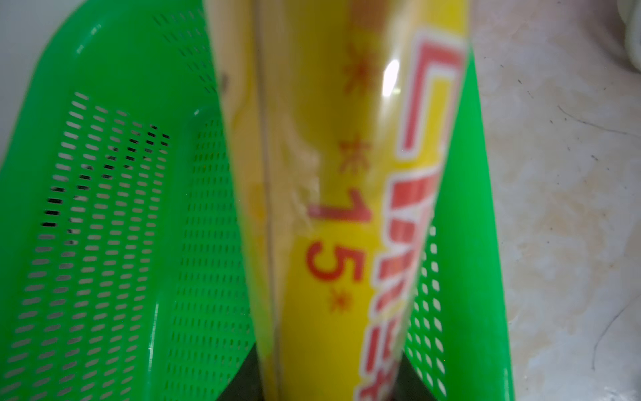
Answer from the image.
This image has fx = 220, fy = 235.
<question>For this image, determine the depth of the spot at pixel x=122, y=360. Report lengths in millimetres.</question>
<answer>166 mm</answer>
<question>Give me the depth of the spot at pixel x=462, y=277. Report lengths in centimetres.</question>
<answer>9.9 cm</answer>
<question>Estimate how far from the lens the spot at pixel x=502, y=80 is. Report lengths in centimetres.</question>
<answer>18.2 cm</answer>
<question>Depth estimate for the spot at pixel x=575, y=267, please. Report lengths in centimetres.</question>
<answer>15.2 cm</answer>
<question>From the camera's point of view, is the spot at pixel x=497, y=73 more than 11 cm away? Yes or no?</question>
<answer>yes</answer>
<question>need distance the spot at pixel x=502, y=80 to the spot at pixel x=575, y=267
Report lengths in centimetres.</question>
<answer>13.9 cm</answer>
